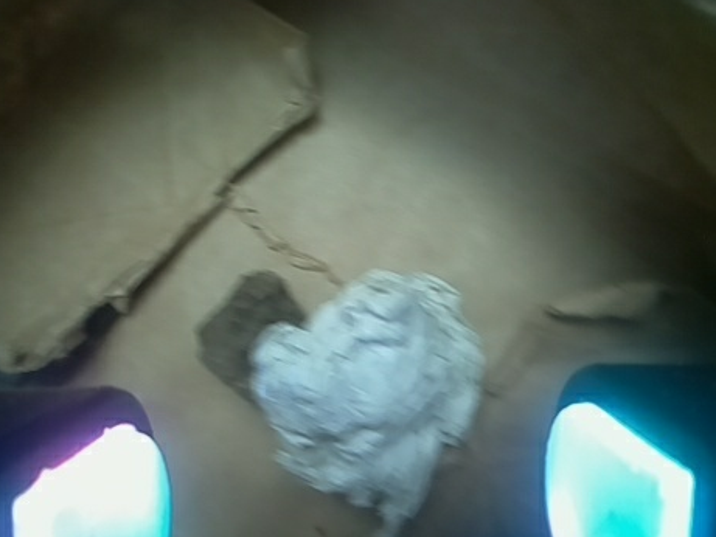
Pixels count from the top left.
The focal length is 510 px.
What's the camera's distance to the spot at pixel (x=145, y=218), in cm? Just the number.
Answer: 16.8
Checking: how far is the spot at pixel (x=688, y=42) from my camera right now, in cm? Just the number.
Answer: 8.2
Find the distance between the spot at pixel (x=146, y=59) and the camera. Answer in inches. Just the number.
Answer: 6.9
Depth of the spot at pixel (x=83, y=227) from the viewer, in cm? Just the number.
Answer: 16.9
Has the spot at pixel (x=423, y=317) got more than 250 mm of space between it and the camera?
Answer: No.
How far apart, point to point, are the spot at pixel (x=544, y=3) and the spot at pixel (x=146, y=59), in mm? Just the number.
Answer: 133
